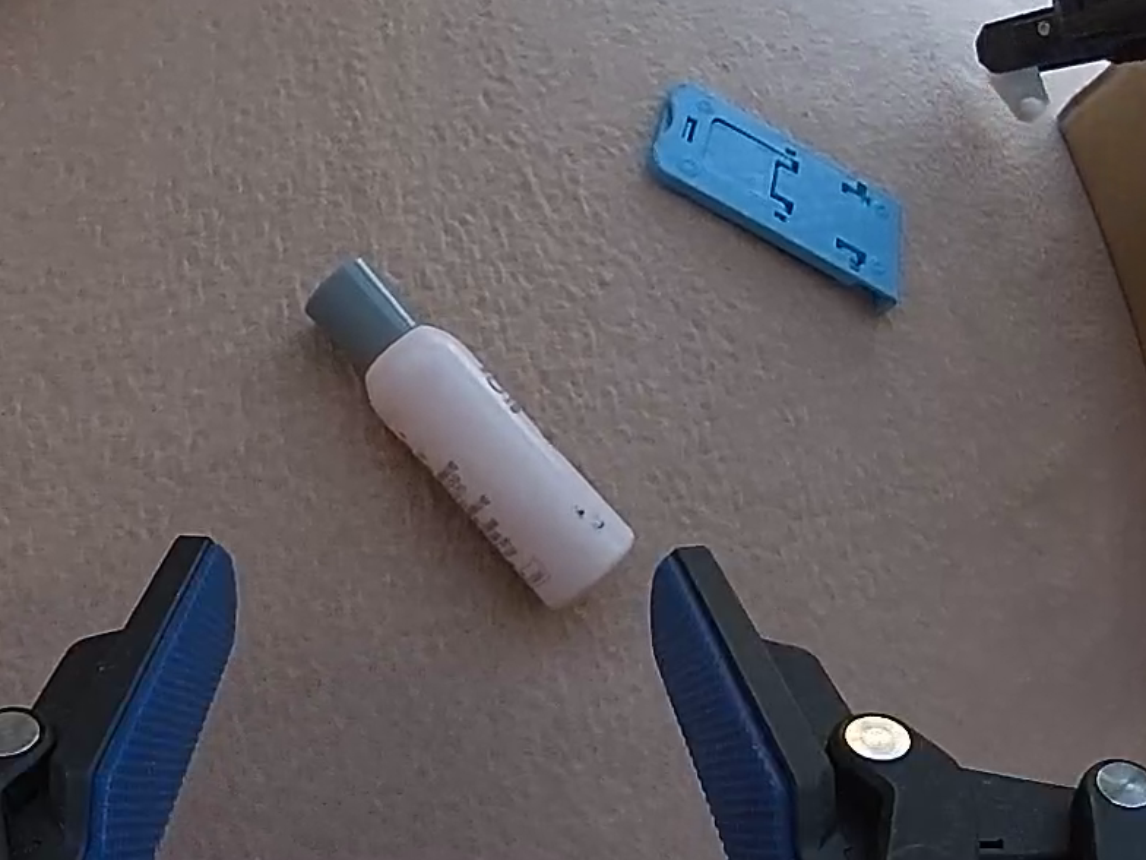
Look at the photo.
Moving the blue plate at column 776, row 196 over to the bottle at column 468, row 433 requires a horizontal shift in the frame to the left.
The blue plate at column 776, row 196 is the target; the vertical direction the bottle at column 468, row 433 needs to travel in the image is up.
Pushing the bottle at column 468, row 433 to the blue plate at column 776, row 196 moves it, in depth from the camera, farther
